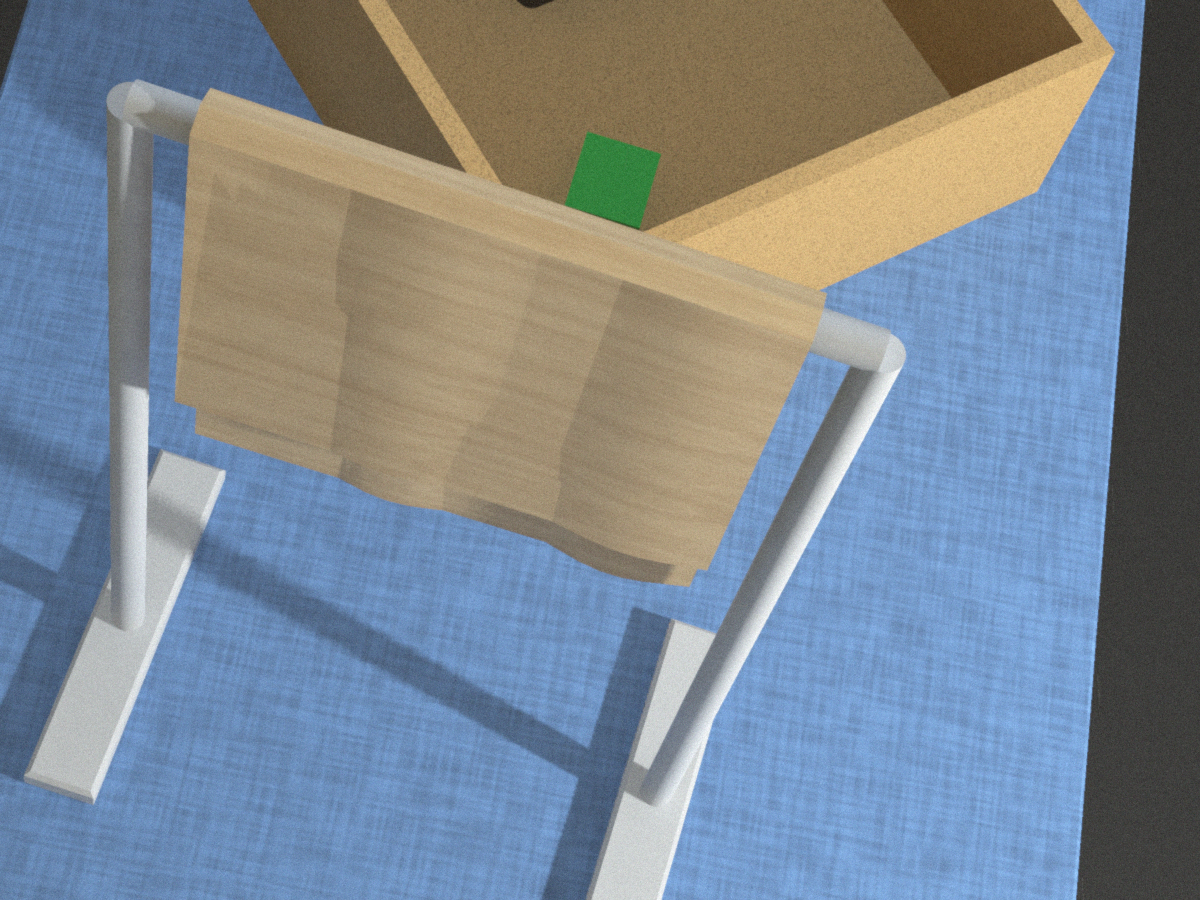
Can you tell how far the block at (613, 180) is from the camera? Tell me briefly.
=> Depth: 1.28m.
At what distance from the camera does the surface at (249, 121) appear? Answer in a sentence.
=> The surface at (249, 121) sits about 0.80m away.
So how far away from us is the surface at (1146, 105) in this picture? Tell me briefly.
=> Looks like 2.35m.
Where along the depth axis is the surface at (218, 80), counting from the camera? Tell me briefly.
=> About 1.30m from the camera.
